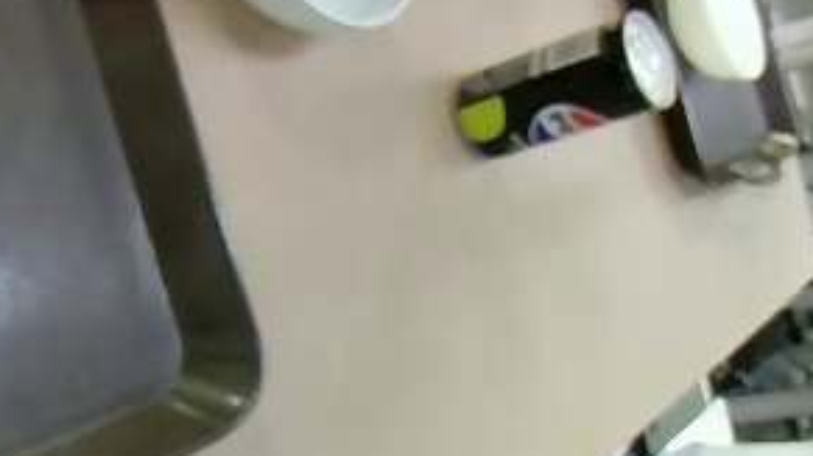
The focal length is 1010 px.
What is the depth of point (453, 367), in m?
0.522
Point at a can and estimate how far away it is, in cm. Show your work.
Pixel: (590, 79)
Opposite edges: (553, 45), (577, 132)
Apparent size = √((577 - 553)² + (132 - 45)²) = 90 px
True size ≈ 4.7 cm
Distance = focal length · true size / apparent size = 1010 · 4.7 / 90 = 52.7 cm
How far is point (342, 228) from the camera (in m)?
0.474
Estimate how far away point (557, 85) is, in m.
0.503
